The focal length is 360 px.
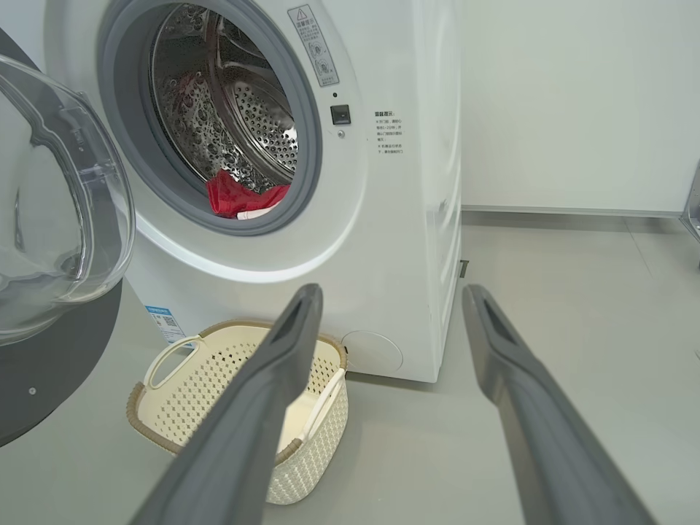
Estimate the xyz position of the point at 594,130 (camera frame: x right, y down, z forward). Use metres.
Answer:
(0.597, -0.325, 0.851)

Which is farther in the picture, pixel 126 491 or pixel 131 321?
pixel 131 321

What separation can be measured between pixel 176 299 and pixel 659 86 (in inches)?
43.79

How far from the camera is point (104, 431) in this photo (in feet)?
2.218

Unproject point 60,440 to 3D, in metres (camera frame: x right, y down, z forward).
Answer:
(-0.542, 0.333, 0.674)

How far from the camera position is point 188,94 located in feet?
2.146

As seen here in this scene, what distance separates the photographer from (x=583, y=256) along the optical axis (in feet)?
3.025

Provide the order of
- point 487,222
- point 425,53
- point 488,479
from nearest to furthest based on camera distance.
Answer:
point 425,53, point 488,479, point 487,222

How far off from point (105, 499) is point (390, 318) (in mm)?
533

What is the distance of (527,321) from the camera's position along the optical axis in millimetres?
747

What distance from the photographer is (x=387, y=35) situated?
13.94 inches

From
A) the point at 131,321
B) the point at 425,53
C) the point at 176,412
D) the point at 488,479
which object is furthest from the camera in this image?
the point at 131,321

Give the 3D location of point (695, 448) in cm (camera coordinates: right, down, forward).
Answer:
(51.5, 27.6, 46.1)

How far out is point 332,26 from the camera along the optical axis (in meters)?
0.370

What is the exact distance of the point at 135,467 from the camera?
59.7 centimetres

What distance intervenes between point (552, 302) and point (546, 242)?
0.282 meters

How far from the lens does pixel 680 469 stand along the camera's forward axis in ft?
1.451

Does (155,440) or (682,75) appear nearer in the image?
(155,440)

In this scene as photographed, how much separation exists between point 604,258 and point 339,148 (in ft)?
2.709

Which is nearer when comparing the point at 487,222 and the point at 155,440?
the point at 155,440

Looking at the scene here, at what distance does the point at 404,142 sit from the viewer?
40.3cm

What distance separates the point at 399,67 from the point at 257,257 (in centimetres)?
35.0

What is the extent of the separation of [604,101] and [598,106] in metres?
0.015
